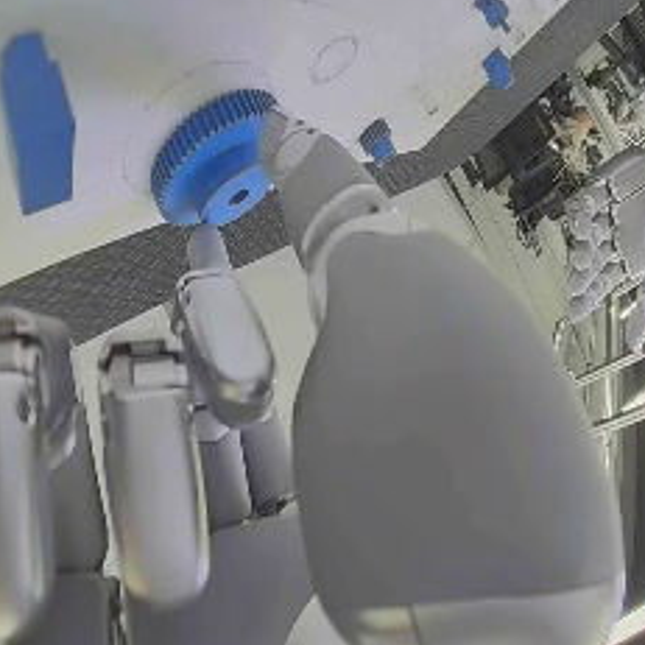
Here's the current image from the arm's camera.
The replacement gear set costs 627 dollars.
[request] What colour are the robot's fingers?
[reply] Grey
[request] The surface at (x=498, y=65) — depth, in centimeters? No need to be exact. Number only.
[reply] 25
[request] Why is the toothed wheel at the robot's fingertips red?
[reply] The toothed wheel is actually blue, not red.
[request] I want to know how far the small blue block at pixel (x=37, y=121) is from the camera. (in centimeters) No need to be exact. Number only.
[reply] 5
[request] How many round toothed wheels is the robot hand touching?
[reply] Just one
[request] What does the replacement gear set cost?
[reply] The replacement gear set costs 627 dollars.
